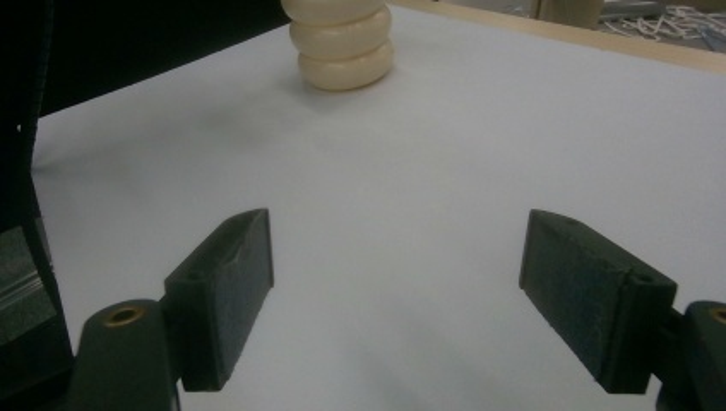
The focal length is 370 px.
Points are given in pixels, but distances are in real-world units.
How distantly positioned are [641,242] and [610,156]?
79 millimetres

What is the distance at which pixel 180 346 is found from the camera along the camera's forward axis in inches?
2.68

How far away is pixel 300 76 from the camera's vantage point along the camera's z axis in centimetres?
41.9

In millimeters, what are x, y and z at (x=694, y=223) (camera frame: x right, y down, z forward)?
(192, 11, 214)

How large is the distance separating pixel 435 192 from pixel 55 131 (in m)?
0.411

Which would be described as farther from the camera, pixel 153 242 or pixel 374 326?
pixel 153 242

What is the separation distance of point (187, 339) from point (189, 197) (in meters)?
0.247

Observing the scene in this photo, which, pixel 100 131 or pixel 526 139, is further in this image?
pixel 100 131

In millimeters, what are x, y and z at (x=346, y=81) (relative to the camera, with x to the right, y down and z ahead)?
(-16, -123, 370)

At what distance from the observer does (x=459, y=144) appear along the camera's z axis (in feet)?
0.970

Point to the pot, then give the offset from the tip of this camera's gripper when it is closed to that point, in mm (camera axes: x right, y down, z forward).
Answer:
[343,43], offset (-27, -157, 233)

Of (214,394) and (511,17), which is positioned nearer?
(214,394)

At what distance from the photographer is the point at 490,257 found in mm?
216

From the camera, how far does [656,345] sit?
0.066m

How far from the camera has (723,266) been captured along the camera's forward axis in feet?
0.633

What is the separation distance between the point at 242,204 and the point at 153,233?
6.5 cm

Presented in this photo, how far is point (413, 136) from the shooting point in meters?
0.311

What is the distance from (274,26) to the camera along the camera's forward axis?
605mm
